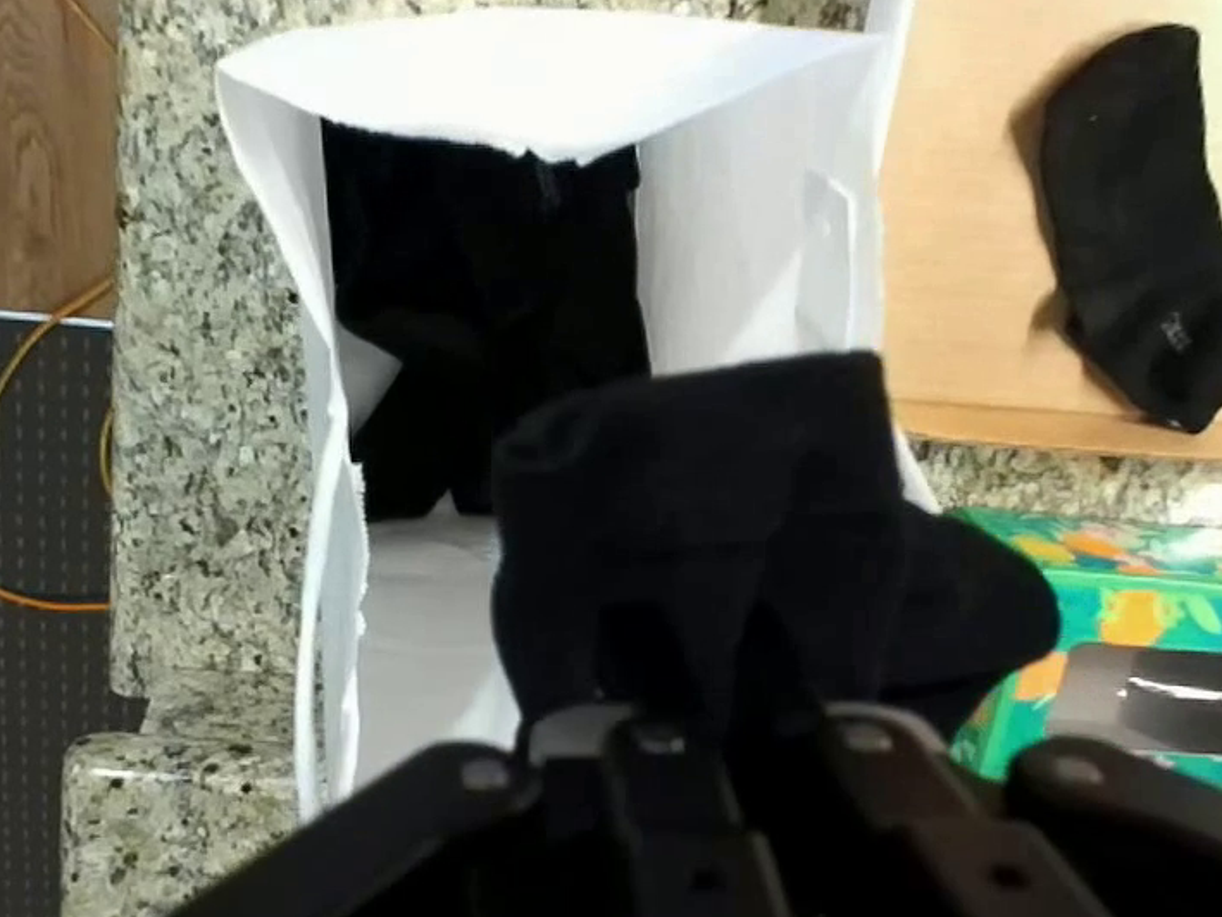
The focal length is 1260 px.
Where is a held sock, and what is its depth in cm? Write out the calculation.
Position in the image: (705, 517)
Edge pixels: (756, 362), (785, 731)
Span in the image = √((785 - 756)² + (731 - 362)²) = 370 px
Physical span ≈ 4.1 cm
Distance = focal length × physical span / span in the image = 1260 × 4.1 / 370 = 14.0 cm
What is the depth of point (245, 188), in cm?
58.3
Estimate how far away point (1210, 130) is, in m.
0.600
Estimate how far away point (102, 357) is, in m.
1.441
